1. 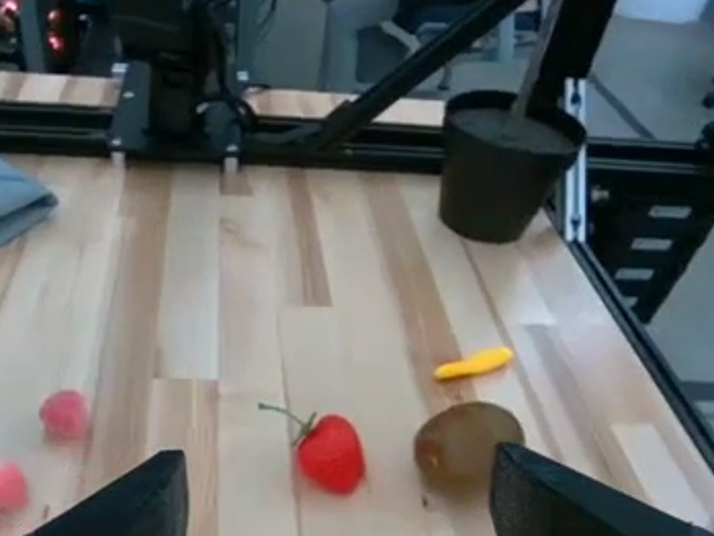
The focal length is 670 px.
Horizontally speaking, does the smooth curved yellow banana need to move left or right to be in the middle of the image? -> Left
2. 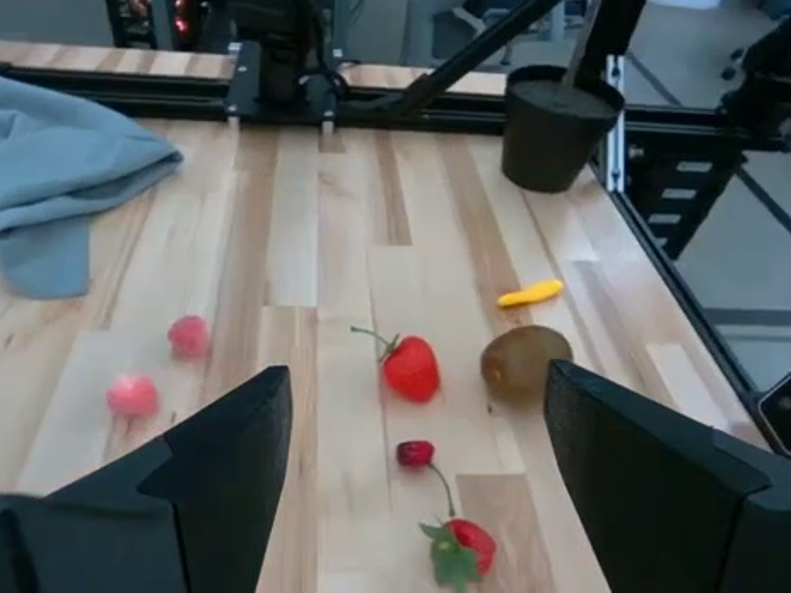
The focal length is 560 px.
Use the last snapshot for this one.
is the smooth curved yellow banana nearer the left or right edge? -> Right
